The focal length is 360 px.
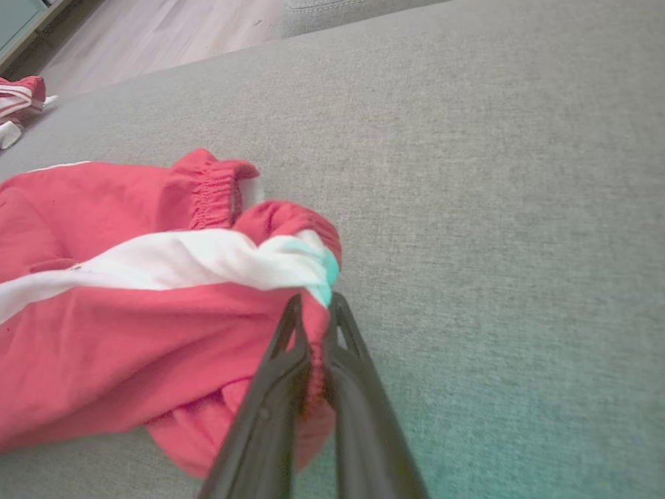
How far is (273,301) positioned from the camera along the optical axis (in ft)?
0.338

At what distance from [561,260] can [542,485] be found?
7.9 centimetres

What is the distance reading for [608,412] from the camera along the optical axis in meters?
0.112

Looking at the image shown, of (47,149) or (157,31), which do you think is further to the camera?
(157,31)

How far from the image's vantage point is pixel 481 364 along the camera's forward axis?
0.128m

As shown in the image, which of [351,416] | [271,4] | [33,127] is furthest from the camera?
[271,4]

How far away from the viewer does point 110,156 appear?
0.287 metres

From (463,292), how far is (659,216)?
0.255 ft

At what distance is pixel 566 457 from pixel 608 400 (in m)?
0.023

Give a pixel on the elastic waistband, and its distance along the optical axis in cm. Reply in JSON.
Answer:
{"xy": [214, 195], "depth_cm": 17.0}

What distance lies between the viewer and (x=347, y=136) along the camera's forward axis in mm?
210

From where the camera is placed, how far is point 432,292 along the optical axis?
0.146 m

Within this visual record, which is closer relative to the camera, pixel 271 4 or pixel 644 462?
pixel 644 462

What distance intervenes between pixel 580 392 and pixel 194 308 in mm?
127

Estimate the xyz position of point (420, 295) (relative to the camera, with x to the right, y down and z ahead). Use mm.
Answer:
(36, 19, 147)

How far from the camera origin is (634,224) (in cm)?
14.0

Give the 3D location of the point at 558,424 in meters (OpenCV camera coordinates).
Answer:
(0.073, 0.056, 0.114)

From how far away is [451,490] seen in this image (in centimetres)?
11.3
